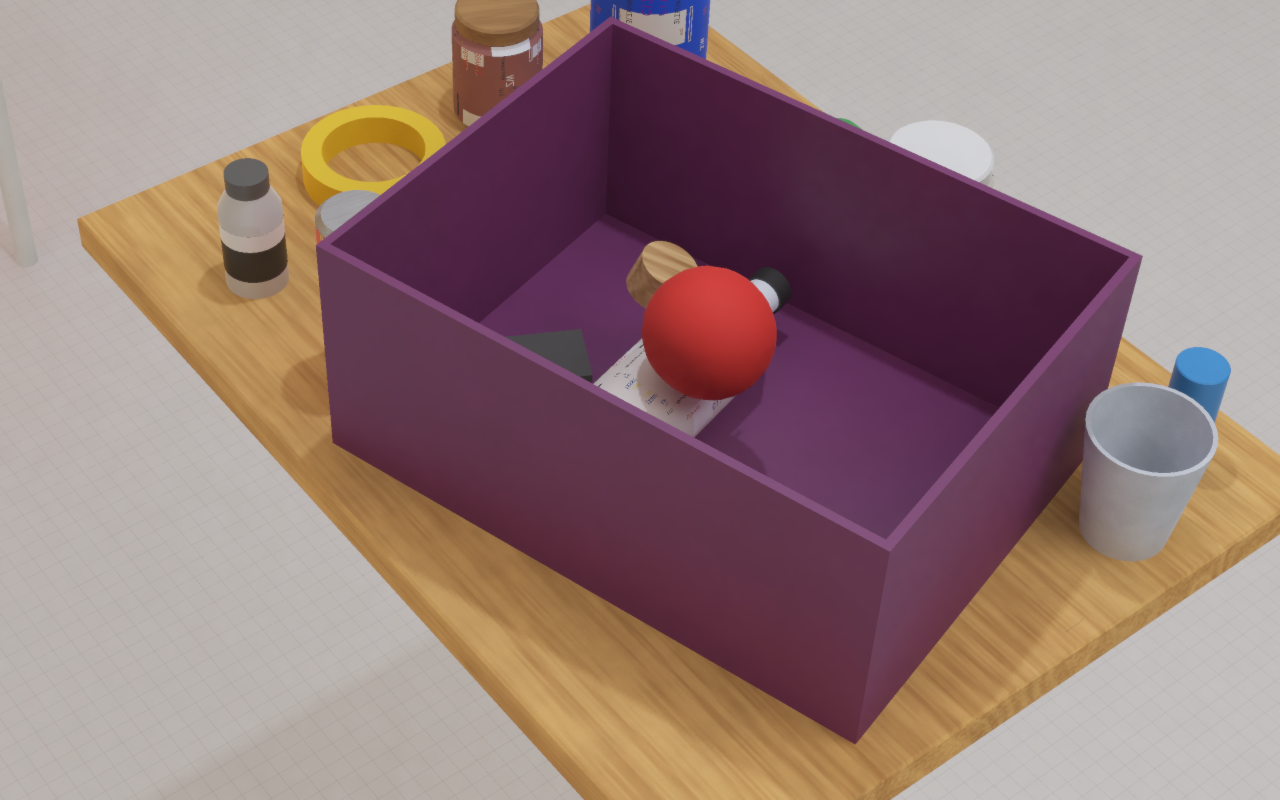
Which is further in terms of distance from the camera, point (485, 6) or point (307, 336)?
point (485, 6)

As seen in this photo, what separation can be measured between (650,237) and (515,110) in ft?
0.638

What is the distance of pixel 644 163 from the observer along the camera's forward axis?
1554 millimetres

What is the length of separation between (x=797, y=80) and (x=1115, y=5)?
1.827 feet

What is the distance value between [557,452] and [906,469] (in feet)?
0.870

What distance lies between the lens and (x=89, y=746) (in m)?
2.393

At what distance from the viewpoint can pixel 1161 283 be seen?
3000mm

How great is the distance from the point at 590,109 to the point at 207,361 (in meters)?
0.312

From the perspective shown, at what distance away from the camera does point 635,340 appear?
1.516m

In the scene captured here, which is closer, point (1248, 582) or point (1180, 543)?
point (1180, 543)

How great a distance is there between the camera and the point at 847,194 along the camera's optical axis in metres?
1.454

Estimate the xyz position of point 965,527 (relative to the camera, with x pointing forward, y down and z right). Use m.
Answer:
(1.275, 0.074, 0.188)

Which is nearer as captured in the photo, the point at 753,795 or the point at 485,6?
the point at 753,795

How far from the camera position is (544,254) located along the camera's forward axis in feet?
5.114

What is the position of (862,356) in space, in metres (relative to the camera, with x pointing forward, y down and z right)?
(1.514, -0.030, 0.152)

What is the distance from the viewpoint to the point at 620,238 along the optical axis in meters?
1.592

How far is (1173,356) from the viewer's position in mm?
2898
